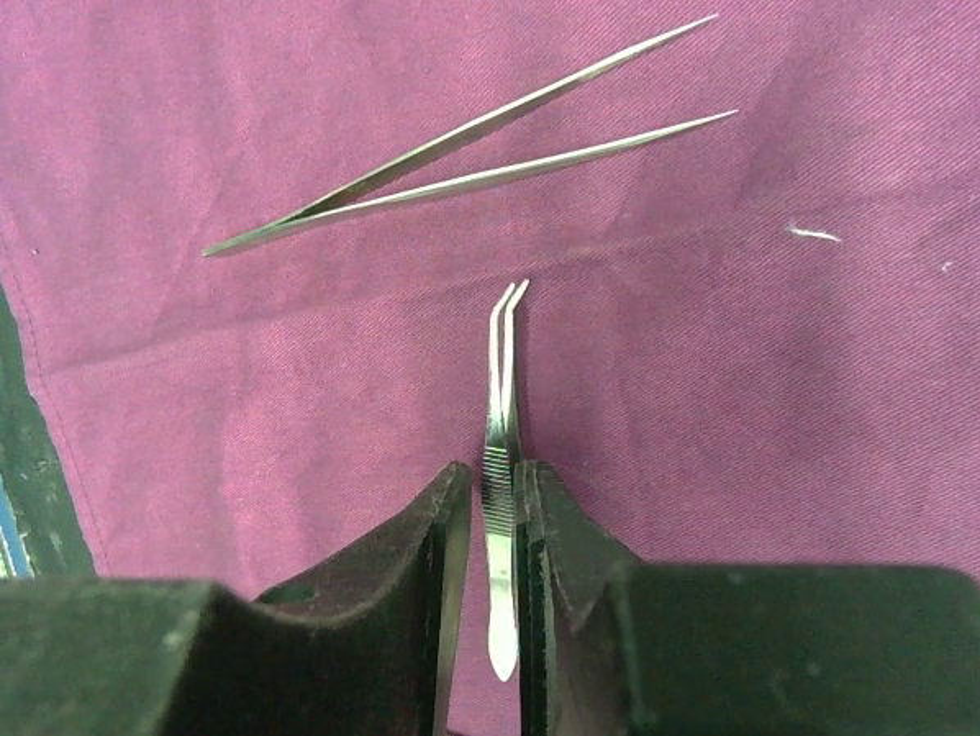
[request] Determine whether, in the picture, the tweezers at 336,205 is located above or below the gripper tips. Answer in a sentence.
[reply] The tweezers at 336,205 appears above the gripper tips in the picture.
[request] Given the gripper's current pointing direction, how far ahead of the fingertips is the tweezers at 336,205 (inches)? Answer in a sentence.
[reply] Along the gripper's pointing direction, the tweezers at 336,205 lies ahead of the fingertips by 2 inches.
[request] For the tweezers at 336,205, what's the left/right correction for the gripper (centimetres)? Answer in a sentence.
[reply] The left/right gap between the gripper fingers and the tweezers at 336,205 measures 4 centimetres to the left.
